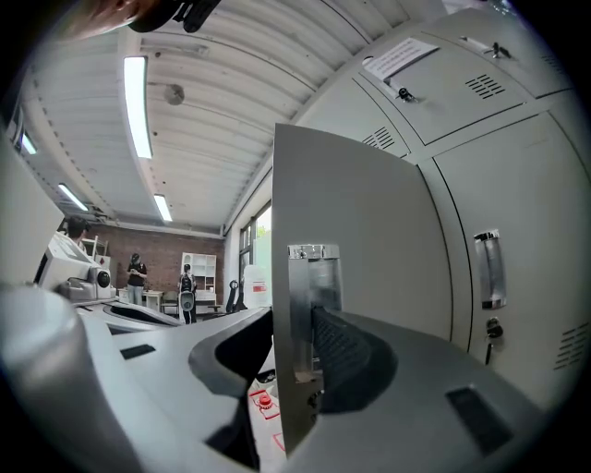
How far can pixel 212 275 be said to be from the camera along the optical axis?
3.614 meters

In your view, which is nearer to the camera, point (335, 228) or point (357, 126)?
point (335, 228)

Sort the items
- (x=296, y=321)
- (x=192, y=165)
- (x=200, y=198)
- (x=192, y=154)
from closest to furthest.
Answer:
(x=296, y=321)
(x=192, y=154)
(x=192, y=165)
(x=200, y=198)

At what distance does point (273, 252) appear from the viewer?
0.103m

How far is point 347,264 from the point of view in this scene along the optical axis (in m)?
0.110

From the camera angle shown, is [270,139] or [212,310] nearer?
[270,139]

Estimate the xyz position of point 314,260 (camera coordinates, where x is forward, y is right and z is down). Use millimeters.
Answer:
(105, 14, 17)

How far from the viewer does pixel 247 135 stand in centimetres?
147.7

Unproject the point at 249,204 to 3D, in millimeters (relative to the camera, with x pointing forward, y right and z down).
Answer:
(2552, -874, -626)

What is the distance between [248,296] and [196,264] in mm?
3189

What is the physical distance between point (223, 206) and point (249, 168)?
1423 mm

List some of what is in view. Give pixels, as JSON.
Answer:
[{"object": "white notice", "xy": [399, 57]}, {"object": "locker door", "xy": [351, 213]}]

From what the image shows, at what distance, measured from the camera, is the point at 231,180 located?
7.389 feet

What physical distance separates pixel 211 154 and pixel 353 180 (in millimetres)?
2275

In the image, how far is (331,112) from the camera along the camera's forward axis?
38.0cm

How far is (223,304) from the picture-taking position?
11.633ft

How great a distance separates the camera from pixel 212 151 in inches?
62.84

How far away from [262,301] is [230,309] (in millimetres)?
1285
